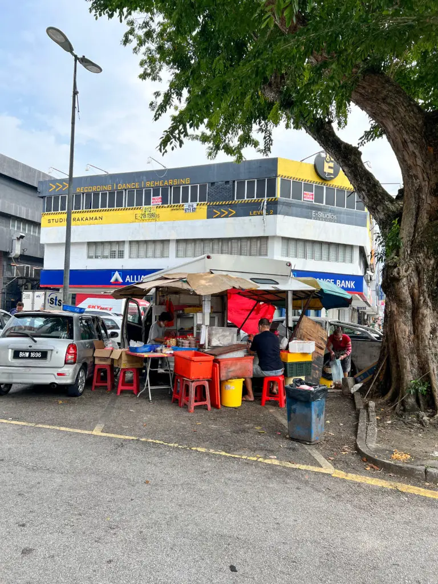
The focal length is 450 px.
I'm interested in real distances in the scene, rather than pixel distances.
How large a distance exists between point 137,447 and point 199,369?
230 cm

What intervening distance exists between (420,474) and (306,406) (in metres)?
1.59

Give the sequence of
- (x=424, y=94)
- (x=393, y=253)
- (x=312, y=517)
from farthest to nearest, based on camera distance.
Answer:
1. (x=424, y=94)
2. (x=393, y=253)
3. (x=312, y=517)

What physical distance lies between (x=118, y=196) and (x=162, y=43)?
21847 millimetres

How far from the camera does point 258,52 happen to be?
666cm

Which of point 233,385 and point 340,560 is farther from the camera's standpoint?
point 233,385

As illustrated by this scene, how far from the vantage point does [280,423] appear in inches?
285

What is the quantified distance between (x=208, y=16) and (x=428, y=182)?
191 inches

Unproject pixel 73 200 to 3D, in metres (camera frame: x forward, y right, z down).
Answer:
(34.91, -11.30, -7.13)

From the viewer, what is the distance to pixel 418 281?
757cm

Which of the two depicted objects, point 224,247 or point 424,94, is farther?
point 224,247

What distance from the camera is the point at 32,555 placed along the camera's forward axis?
3107 millimetres

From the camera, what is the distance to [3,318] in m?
13.0

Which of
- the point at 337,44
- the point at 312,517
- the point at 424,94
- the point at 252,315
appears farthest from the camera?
the point at 252,315

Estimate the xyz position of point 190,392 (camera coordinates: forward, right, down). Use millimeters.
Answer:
(7840, -504, 1750)

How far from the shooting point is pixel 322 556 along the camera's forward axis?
3248 mm

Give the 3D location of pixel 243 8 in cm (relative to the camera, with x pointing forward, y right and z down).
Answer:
(684, 38, -432)

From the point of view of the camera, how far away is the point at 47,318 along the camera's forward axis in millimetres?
8594

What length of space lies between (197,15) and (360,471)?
7621 millimetres

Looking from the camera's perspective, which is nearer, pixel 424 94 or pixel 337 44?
pixel 337 44

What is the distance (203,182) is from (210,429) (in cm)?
2636

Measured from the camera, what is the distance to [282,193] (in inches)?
1160

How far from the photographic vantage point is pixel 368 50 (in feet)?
20.3
